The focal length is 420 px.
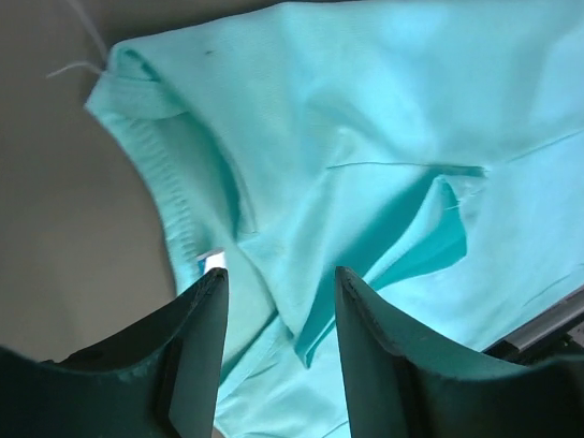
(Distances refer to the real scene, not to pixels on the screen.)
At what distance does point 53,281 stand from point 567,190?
421 mm

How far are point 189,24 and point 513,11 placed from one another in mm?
195

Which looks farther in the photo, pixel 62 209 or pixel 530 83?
pixel 530 83

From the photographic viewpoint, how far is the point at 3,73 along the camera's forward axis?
134 millimetres

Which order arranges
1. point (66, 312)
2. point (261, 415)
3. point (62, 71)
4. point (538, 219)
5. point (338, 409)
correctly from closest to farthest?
point (62, 71) → point (66, 312) → point (261, 415) → point (338, 409) → point (538, 219)

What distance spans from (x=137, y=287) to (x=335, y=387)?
0.630ft

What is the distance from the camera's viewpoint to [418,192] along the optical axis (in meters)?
0.254

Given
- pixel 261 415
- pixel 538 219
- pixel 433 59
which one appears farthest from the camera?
pixel 538 219

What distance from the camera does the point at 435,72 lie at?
23.3cm

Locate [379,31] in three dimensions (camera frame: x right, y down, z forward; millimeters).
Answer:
(41, -89, 200)

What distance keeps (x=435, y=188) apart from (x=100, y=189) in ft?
0.604

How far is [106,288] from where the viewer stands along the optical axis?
0.611ft

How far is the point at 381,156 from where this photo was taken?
237mm

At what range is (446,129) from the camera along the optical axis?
25.8cm

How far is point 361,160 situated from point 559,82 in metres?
0.185

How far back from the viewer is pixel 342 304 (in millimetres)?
132

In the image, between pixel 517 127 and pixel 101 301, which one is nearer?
pixel 101 301

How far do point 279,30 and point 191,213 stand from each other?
86 millimetres

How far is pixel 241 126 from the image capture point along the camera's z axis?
0.168m

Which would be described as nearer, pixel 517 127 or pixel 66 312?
pixel 66 312

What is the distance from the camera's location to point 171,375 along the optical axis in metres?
0.076

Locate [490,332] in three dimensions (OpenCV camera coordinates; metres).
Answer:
(0.206, 0.118, 0.441)

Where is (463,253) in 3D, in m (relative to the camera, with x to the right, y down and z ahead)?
(0.107, 0.022, 0.265)
